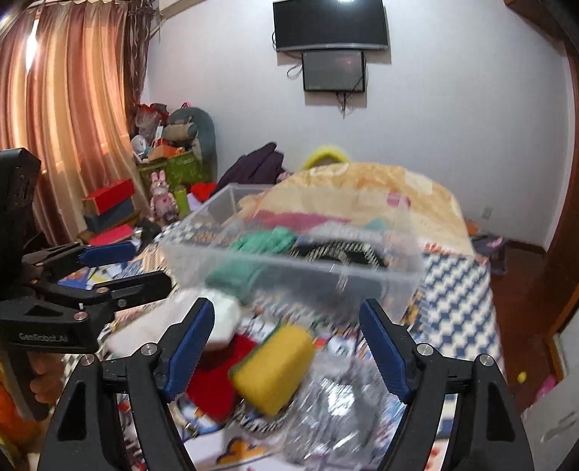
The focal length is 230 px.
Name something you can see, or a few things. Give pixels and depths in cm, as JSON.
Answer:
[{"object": "yellow sponge", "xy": [273, 367], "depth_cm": 13.3}]

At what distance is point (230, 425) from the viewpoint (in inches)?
5.14

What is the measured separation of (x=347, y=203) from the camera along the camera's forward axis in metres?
0.307

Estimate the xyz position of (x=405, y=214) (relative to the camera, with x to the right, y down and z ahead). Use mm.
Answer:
(132, -25, 242)

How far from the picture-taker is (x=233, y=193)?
0.345 metres

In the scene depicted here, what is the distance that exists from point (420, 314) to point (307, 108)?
1536 mm

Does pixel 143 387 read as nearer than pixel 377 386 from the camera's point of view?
Yes

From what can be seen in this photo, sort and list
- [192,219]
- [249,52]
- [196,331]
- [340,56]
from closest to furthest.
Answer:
[196,331] → [192,219] → [340,56] → [249,52]

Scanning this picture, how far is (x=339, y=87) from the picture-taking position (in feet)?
4.004

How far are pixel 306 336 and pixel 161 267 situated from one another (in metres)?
0.257

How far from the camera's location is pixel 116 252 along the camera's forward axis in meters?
0.171

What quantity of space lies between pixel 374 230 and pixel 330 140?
1.350 m

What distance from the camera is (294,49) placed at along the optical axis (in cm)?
115.6

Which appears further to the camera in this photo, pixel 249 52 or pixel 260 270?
pixel 249 52

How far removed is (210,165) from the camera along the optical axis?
1821 mm

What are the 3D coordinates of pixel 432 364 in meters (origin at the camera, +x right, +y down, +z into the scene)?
(0.049, 0.043, 0.059)

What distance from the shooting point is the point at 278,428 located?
128 mm

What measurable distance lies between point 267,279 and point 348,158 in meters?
1.492
